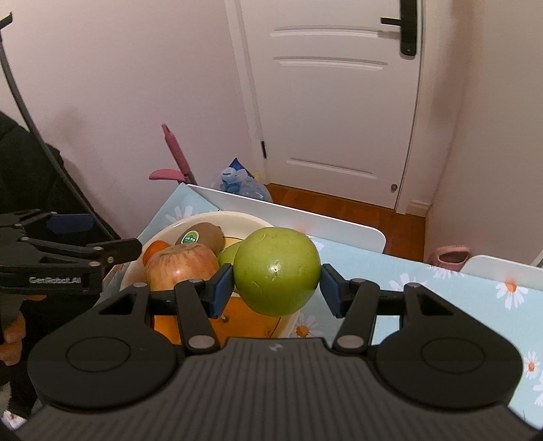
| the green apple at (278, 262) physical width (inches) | 2 |
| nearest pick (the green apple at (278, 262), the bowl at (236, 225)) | green apple |
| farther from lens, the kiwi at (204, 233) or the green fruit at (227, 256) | kiwi |
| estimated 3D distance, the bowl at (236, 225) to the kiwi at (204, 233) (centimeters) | 4 |
